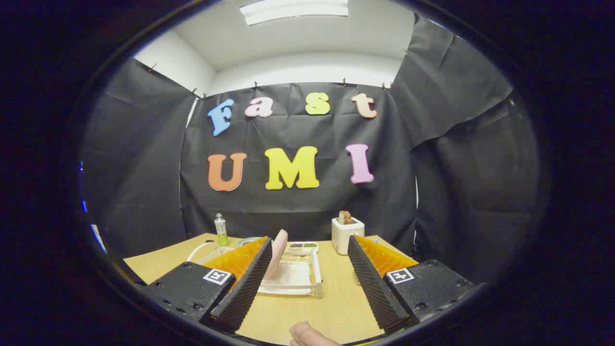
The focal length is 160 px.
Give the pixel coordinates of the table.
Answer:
(336, 302)

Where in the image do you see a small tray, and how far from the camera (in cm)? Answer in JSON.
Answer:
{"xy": [302, 246], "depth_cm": 71.6}

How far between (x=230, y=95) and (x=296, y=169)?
97.5 cm

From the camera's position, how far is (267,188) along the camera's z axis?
954 millimetres

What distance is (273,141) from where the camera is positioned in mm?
1000

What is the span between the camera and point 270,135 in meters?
1.002

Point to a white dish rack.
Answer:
(314, 274)

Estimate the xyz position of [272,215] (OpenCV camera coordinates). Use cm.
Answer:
(-24.6, 27.7, 92.3)

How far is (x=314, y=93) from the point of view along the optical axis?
1079mm

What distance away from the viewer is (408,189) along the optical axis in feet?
3.059

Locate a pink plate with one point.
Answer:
[277, 253]

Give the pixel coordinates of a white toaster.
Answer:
[347, 234]

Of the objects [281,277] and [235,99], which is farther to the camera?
[235,99]

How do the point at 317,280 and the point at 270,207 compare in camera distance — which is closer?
the point at 317,280

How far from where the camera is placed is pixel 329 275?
1.401ft

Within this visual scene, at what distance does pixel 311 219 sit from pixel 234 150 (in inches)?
29.22

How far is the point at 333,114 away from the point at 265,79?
76.7 cm

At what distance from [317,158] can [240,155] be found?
1.714ft

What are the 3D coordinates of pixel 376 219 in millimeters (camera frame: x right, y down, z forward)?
(436, 326, 939)

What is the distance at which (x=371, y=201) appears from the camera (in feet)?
3.169

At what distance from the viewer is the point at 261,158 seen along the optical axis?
3.209 ft

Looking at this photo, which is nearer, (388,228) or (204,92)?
(388,228)

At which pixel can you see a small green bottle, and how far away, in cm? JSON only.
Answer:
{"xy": [220, 230], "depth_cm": 64.2}
